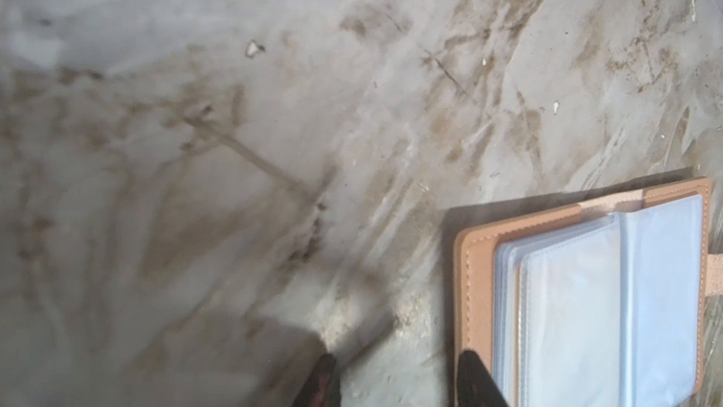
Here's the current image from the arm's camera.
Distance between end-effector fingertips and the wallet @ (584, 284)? 7.2 centimetres
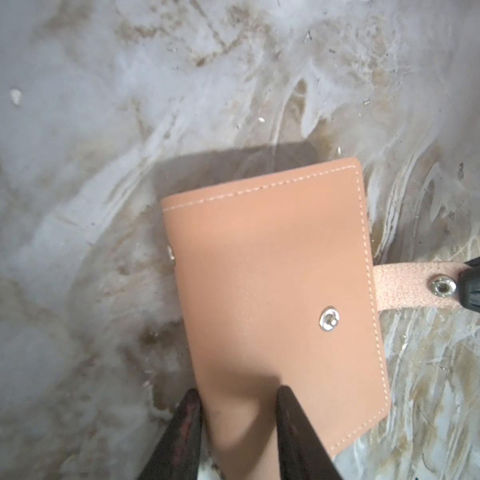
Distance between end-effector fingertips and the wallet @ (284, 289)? 4.2 centimetres
